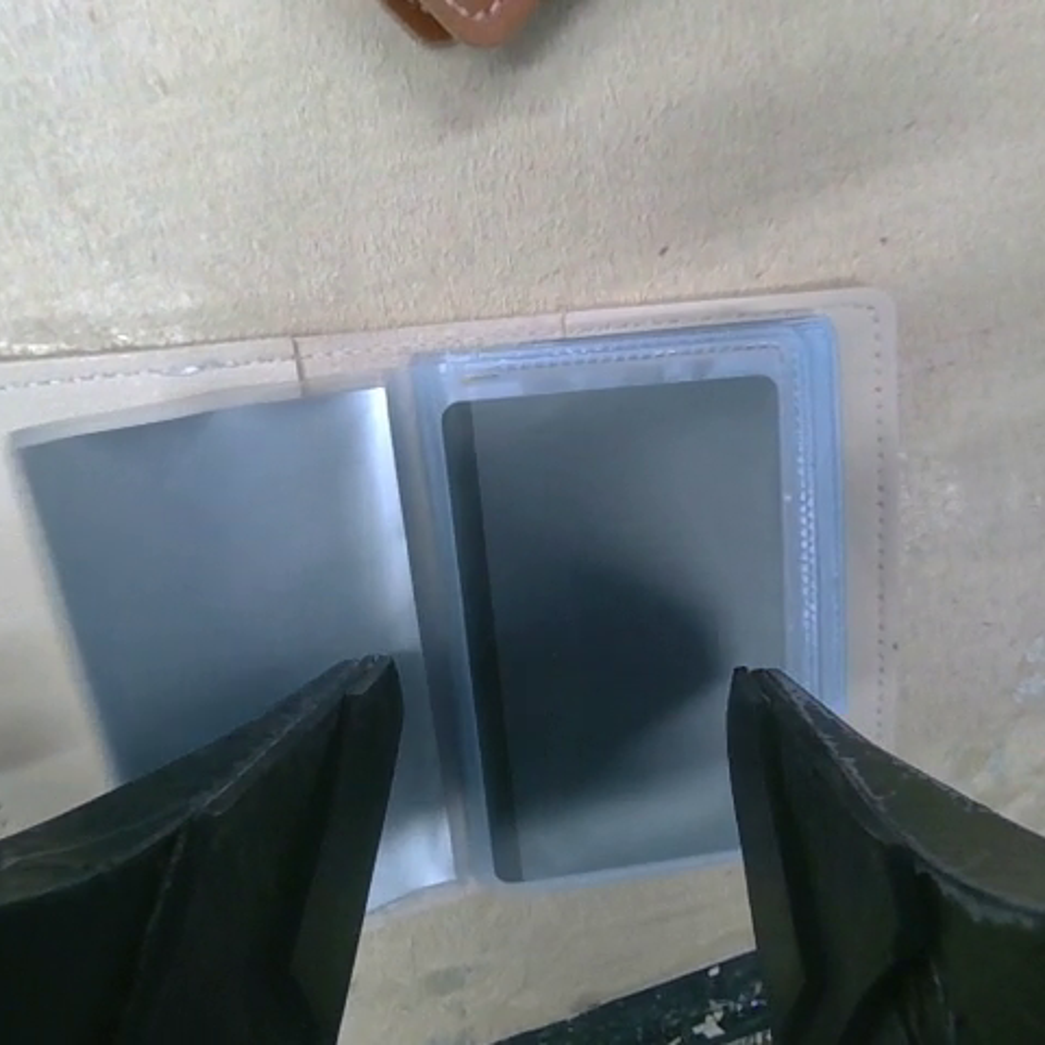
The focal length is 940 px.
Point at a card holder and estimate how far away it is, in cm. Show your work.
Location: (567, 490)
Opposite edges: (78, 674), (842, 576)
Apparent size = √((842 − 78)² + (674 − 576)²) = 770 px
True size ≈ 12.9 cm
Depth = focal length × true size ÷ apparent size = 940 × 12.9 ÷ 770 = 15.7 cm
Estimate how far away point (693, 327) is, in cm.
15.8
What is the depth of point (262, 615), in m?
0.146
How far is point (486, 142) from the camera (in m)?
0.148
